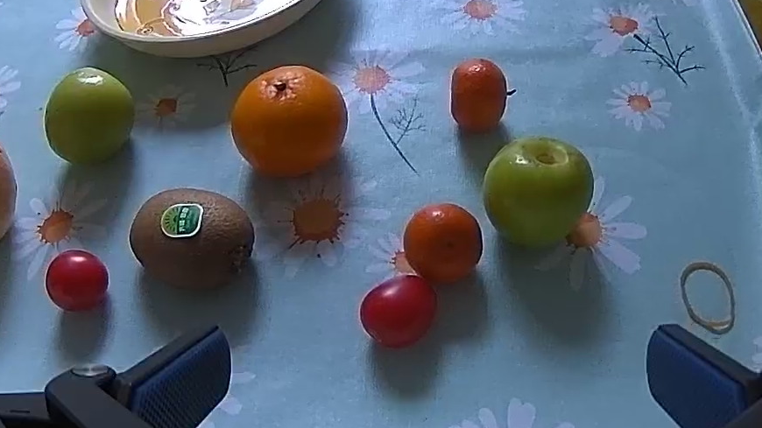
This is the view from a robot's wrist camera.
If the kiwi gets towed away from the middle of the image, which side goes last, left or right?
right

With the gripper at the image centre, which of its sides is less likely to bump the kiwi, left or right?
right

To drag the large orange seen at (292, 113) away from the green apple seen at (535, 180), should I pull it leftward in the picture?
yes

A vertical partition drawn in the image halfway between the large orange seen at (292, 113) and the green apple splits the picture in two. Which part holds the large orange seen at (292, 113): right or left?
left

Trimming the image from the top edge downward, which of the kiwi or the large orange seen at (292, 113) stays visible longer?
the kiwi

